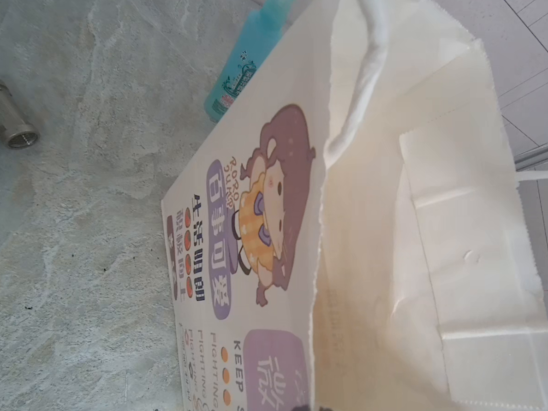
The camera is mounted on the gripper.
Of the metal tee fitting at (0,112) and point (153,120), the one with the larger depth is point (153,120).
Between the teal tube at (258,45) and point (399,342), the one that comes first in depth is point (399,342).
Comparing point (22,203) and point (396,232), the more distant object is point (22,203).
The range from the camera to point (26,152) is 29.7 centimetres.
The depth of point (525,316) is 15.4 centimetres.
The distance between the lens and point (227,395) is 17.0 centimetres.
